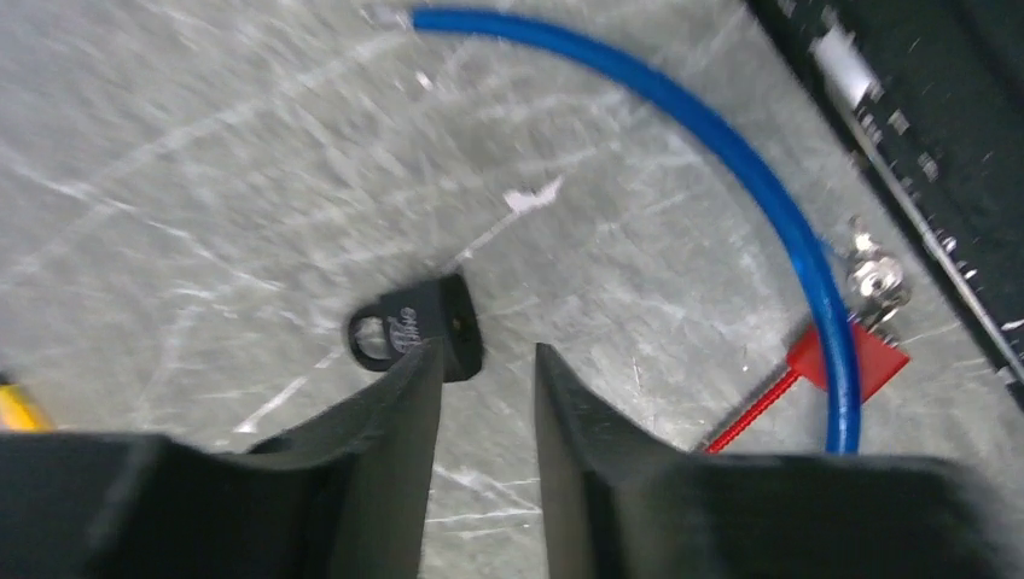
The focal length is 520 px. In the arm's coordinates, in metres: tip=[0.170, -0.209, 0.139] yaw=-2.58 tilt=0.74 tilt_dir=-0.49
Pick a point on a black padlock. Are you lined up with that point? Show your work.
Black padlock: at (424, 313)
Spot straight below the gripper: (604, 270)
Gap right in the image ≈ -0.092 m
Gap up in the image ≈ -0.028 m
Image right, in the arm's axes = (cos(yaw), sin(yaw)) = (cos(-2.58), sin(-2.58)) = (-0.846, -0.533)
Image up, in the arm's axes = (-sin(yaw), cos(yaw)) = (0.533, -0.846)
Move = gap right * image right + gap up * image up = -0.092 * (-0.846, -0.533) + (-0.028) * (0.533, -0.846) = (0.063, 0.073) m
Goal = tip + move = (0.170, -0.209) + (0.063, 0.073) = (0.233, -0.136) m
Length of the move = sqrt(0.063^2 + 0.073^2) = 0.096 m
Lined up (within 0.02 m)? 0.096 >= 0.02, so no
